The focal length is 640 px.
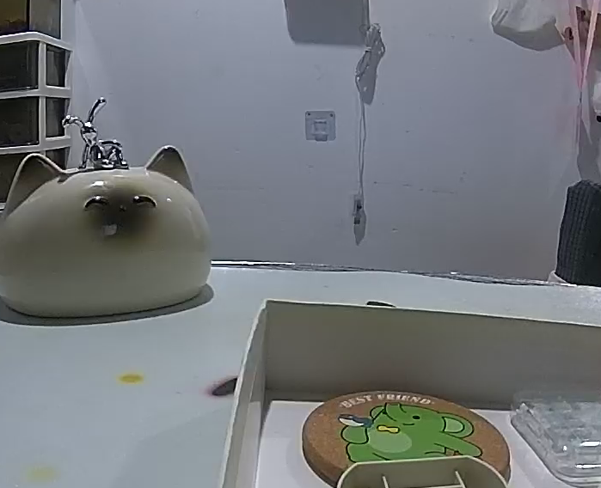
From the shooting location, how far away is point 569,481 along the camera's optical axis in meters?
0.268

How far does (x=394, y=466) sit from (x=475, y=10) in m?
1.133

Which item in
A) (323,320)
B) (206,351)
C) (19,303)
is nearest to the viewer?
(323,320)

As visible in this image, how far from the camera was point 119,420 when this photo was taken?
0.306 meters

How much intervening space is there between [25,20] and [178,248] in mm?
699

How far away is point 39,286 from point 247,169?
2.635 ft

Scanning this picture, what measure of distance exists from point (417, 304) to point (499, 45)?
2.769ft

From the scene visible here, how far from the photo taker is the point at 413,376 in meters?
0.347

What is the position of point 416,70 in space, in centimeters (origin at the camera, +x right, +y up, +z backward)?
(22.6, 34.0, -119.8)

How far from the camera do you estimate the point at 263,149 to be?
121.7 cm

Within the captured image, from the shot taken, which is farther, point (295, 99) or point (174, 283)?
point (295, 99)

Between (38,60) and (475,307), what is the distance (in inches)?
30.87

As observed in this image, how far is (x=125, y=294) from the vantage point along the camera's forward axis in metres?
0.460

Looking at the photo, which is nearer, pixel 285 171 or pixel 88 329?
pixel 88 329

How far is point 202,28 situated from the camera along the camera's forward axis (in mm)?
1163

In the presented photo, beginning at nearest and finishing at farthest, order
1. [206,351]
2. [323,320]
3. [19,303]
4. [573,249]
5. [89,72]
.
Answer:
[323,320] < [206,351] < [19,303] < [573,249] < [89,72]

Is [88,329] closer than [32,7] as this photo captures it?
Yes

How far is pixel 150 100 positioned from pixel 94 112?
11.1 centimetres

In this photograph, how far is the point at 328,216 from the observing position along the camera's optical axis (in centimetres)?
124.5

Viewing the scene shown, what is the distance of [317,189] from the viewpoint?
4.054ft

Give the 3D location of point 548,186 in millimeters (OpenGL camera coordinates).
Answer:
(502, 134, -1242)

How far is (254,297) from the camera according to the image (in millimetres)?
529

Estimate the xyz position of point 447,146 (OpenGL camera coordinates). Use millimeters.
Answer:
(287, 197, -1229)
